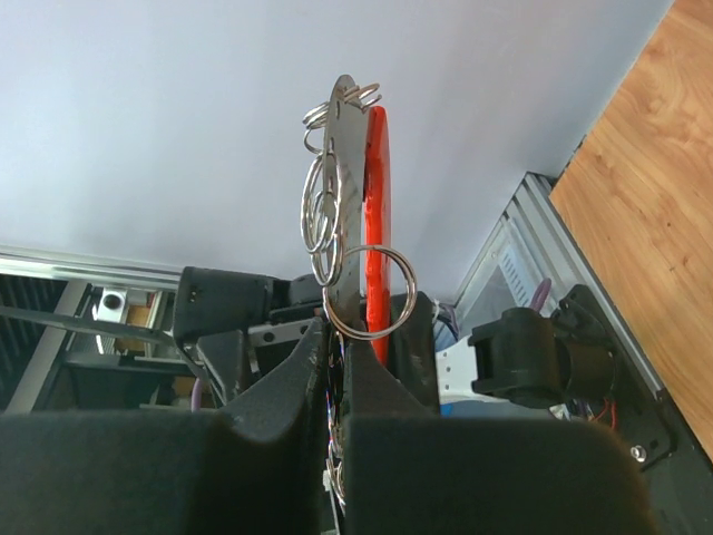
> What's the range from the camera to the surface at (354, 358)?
10.6 centimetres
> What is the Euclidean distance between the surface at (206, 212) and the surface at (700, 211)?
60.3 centimetres
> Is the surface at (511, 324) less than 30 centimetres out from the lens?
no
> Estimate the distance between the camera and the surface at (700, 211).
42.1 centimetres
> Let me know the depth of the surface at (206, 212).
71.0 centimetres
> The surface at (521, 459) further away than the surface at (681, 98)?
no
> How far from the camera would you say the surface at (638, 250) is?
48.3 centimetres
